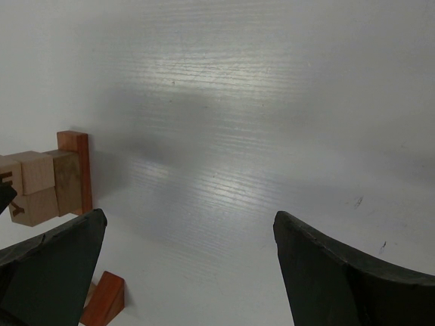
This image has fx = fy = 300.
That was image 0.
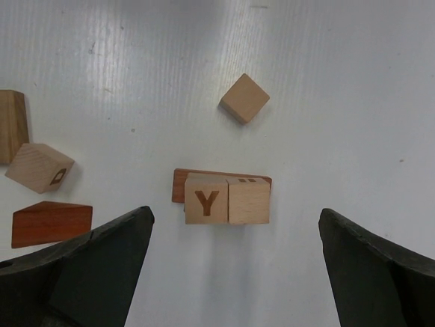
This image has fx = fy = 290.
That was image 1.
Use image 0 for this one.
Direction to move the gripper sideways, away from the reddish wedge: right.
